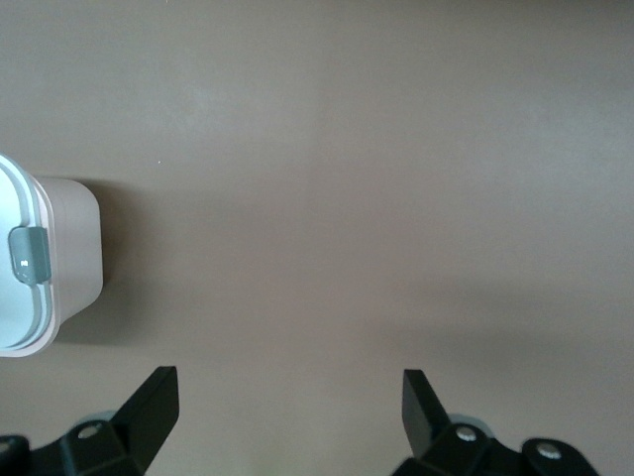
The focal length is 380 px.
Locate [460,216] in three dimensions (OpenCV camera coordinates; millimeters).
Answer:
(201, -33, 547)

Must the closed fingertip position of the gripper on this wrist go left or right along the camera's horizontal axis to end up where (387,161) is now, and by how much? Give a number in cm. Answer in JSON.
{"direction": "right", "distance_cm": 10.7}

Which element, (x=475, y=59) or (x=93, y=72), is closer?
(x=475, y=59)

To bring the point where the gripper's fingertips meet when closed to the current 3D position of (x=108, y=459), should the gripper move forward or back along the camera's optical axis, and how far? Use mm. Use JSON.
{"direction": "back", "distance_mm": 68}

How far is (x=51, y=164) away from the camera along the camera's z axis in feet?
1.878

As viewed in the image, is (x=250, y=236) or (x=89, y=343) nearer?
(x=250, y=236)

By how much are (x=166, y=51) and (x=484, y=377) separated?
2.193 feet

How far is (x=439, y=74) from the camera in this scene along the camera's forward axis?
0.521 meters

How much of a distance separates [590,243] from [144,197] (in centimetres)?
65.3

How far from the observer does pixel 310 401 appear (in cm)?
60.3

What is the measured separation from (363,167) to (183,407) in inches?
18.69

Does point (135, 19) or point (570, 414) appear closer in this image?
point (135, 19)

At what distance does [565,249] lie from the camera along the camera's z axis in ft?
1.784

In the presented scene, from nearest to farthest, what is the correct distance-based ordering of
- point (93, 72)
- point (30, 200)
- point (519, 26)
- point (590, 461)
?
point (30, 200) → point (519, 26) → point (93, 72) → point (590, 461)

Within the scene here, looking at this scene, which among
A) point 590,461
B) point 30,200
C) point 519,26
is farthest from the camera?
point 590,461

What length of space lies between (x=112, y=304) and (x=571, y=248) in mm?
694

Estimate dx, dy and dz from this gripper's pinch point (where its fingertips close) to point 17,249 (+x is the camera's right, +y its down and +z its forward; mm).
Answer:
(-306, -49, 234)

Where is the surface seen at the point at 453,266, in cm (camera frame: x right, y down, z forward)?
(19.5, 3.9, 55.8)

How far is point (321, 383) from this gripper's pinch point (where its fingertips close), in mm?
464

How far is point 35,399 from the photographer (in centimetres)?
63.3

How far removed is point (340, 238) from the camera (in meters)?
0.562

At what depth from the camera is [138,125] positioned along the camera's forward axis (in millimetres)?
557

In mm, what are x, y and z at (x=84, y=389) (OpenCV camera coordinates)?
(-387, 246, 625)

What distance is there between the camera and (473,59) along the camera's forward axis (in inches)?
20.27

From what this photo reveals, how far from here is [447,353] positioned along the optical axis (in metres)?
0.577

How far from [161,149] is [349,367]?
431 mm

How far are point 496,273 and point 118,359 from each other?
0.603 metres
